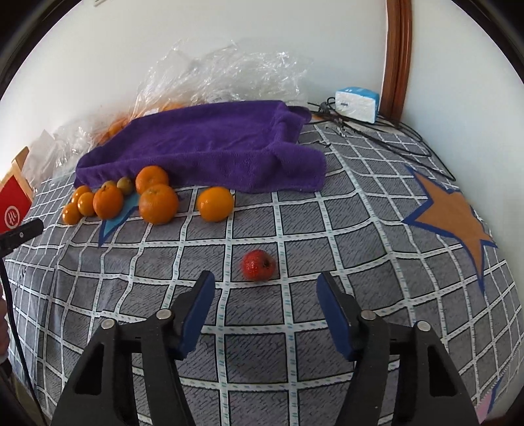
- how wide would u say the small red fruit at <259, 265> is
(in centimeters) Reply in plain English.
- roughly 2.4 centimeters
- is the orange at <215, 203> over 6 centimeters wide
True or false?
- False.
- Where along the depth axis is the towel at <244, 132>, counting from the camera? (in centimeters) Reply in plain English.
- Estimated at 29.4 centimeters.
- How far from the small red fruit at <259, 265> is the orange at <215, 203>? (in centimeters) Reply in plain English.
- Around 6.9 centimeters, point to point.
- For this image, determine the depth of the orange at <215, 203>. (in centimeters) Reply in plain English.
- The depth is 16.7 centimeters.
